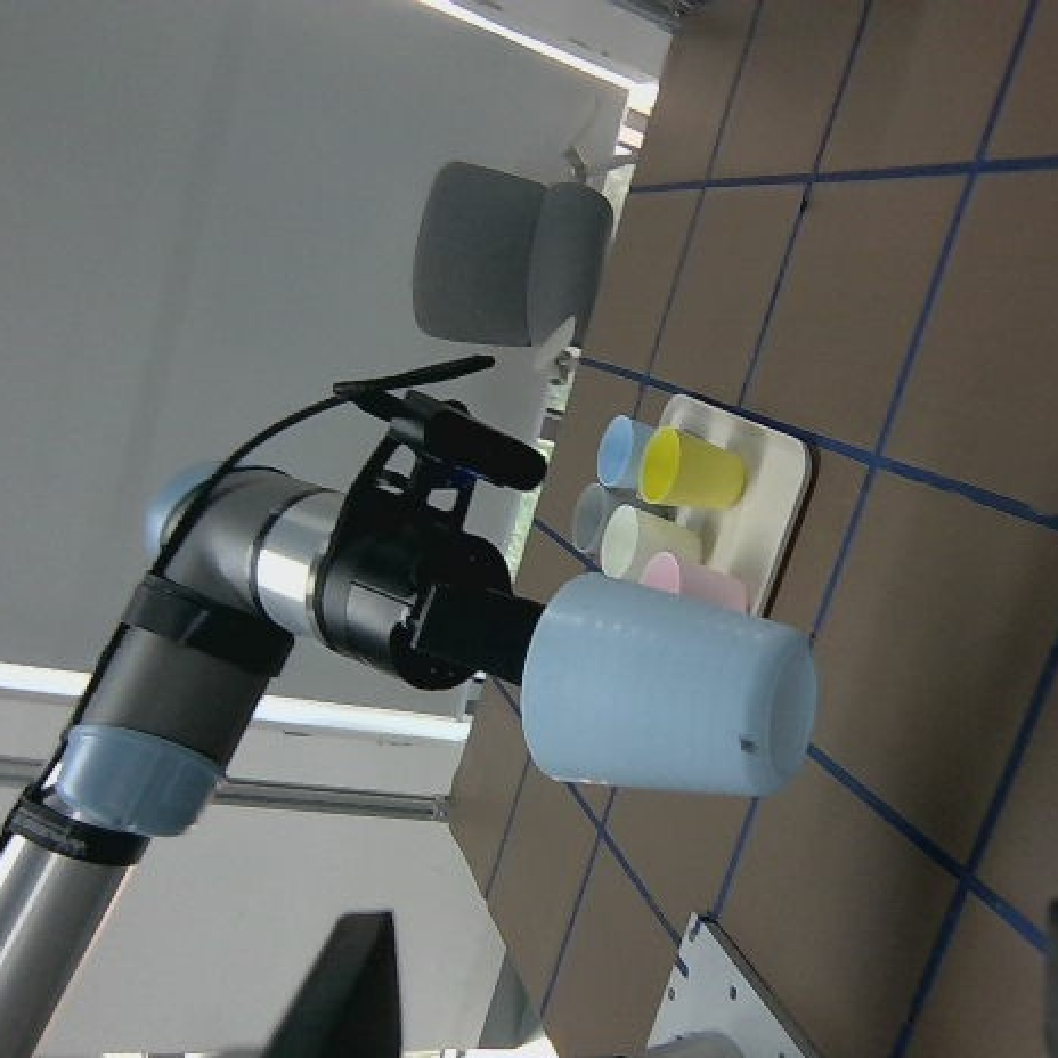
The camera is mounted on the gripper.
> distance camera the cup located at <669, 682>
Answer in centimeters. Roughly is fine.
About 36 centimeters.
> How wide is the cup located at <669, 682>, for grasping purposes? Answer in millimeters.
About 70 millimeters.
